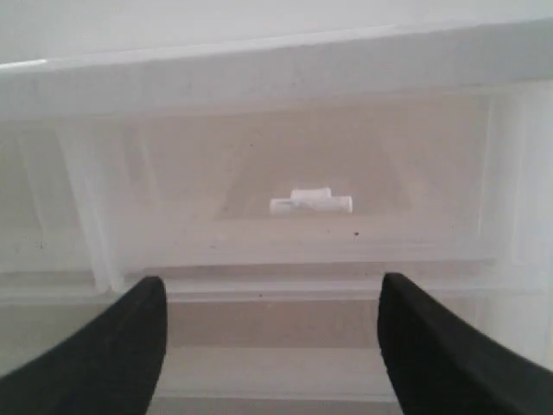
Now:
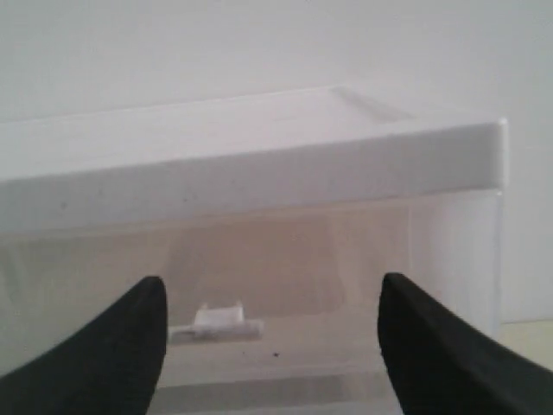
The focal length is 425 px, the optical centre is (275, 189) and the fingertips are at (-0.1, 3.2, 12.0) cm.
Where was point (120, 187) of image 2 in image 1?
[237, 69]
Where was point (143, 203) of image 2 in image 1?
[255, 85]
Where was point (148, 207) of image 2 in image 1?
[260, 89]
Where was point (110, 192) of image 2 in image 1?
[228, 74]
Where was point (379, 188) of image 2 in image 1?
[466, 78]
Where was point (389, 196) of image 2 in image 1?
[474, 85]
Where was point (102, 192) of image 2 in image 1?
[221, 73]
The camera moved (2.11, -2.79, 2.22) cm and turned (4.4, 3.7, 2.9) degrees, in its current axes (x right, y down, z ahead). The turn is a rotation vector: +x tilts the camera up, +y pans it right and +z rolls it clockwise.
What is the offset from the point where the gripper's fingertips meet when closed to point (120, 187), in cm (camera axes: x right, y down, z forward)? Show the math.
In image 1: (237, 69)
Lens distortion: small
Corrected for the turn = (237, 69) rotated by (-4.4, -3.7, -2.9) degrees = (205, 105)
Shift in x = 205 - 120 = 85 px
Pixels from centre = 205 - 275 = -70 px
Depth = (focal length * move right - pixels from centre * move ahead) / shift = (425 * 2.11 - (-70) * 2.22) / 85 = (896.75 - (-155.4)) / 85 = 1052.15 / 85 = 12.4 cm
Right of the camera = (x - centre x) * depth / focal length = (120 - 275) * 12.4 / 425 = -4.5 cm
Down from the camera = (y - centre y) * depth / focal length = (187 - 189) * 12.4 / 425 = -0.1 cm
From the fingertips = (right, down, depth) - fingertips = (-4.5, -0.1, 12.4) - (-0.1, 3.2, 12.0) = (-4.4, -3.3, 0.4) cm
Between the fingers? no
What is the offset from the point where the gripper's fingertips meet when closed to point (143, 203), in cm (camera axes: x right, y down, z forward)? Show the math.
In image 1: (255, 85)
Lens distortion: small
Corrected for the turn = (255, 85) rotated by (-4.4, -3.7, -2.9) degrees = (224, 120)
Shift in y = 120 - 203 = -83 px
Pixels from centre = 120 - 189 = -69 px
Depth = (focal length * move down - pixels from centre * move ahead) / shift = (425 * (-2.79) - (-69) * 2.22) / (-83) = (-1185.75 - (-153.18)) / (-83) = -1032.57 / (-83) = 12.4 cm
Right of the camera = (x - centre x) * depth / focal length = (143 - 275) * 12.4 / 425 = -3.9 cm
Down from the camera = (y - centre y) * depth / focal length = (203 - 189) * 12.4 / 425 = 0.4 cm
From the fingertips = (right, down, depth) - fingertips = (-3.9, 0.4, 12.4) - (-0.1, 3.2, 12.0) = (-3.8, -2.8, 0.4) cm
Between the fingers? no
